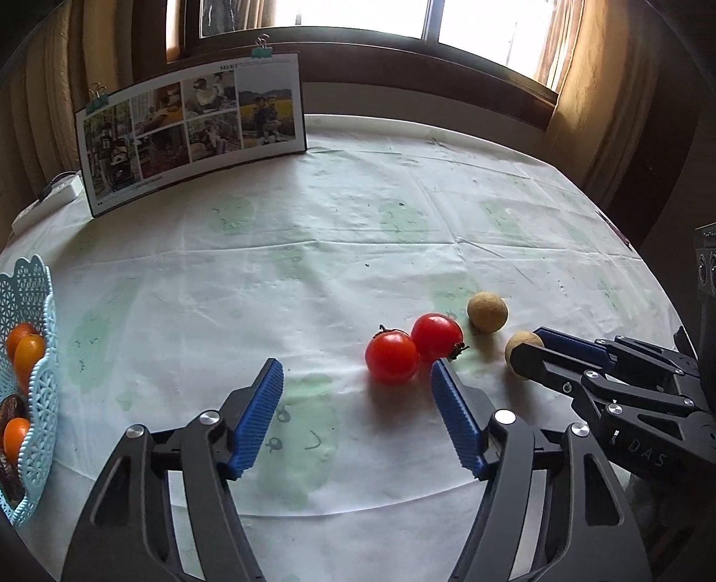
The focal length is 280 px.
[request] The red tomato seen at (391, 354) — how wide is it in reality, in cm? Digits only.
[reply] 2.6
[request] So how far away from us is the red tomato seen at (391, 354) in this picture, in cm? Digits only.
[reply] 12.8
